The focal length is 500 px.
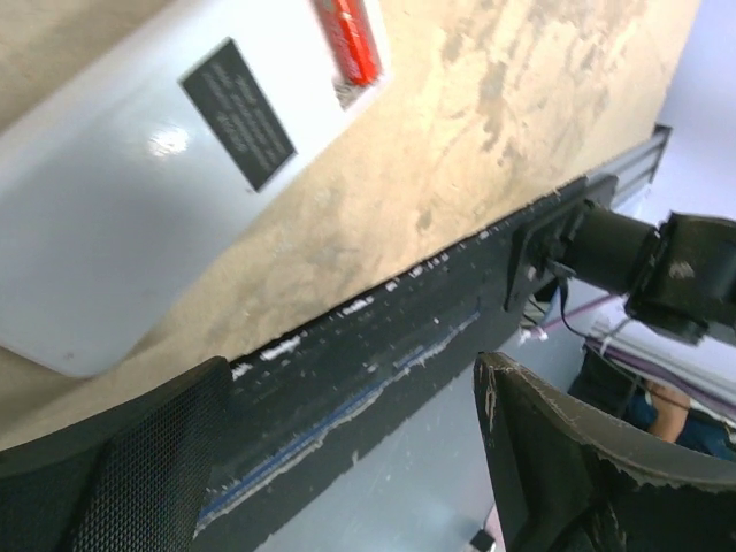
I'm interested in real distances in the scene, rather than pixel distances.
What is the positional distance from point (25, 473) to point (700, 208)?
712 millimetres

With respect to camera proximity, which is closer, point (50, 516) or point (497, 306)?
point (50, 516)

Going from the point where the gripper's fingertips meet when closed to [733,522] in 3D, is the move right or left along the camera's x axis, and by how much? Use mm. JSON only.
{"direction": "right", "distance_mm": 39}

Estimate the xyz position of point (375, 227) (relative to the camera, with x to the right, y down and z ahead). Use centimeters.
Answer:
(0.4, -2.2, 21.9)

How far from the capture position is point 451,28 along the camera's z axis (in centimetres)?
20.2

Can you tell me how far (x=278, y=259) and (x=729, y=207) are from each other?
0.615m

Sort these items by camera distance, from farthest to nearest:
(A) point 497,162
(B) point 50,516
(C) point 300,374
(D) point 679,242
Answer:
(D) point 679,242, (A) point 497,162, (C) point 300,374, (B) point 50,516

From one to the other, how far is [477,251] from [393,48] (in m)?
0.154

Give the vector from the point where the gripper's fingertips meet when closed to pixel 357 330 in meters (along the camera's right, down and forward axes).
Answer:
(-0.002, 0.001, 0.089)

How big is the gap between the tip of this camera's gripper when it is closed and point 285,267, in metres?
0.055

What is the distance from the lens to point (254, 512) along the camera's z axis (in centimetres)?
22.5

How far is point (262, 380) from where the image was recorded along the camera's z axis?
7.81 inches

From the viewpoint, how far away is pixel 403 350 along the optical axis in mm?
279

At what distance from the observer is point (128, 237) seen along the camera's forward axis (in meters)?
0.115

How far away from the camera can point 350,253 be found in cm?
21.3

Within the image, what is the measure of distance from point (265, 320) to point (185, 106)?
3.71 inches

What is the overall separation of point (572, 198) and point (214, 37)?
34.8 cm

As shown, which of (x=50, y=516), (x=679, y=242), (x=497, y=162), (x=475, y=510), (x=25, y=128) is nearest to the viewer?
(x=50, y=516)

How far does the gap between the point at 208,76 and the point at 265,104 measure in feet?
0.057

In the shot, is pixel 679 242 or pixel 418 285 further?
pixel 679 242

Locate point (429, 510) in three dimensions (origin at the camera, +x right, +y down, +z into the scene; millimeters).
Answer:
(57, 216, 450)

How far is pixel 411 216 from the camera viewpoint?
23.8cm

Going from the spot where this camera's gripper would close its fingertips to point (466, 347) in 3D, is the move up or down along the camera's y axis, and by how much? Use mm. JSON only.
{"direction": "down", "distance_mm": 25}

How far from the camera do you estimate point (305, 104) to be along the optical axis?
139 millimetres

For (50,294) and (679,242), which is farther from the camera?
(679,242)

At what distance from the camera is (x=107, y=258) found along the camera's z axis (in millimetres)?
113

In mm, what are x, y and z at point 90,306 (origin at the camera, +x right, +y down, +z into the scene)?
(-63, 7, 114)
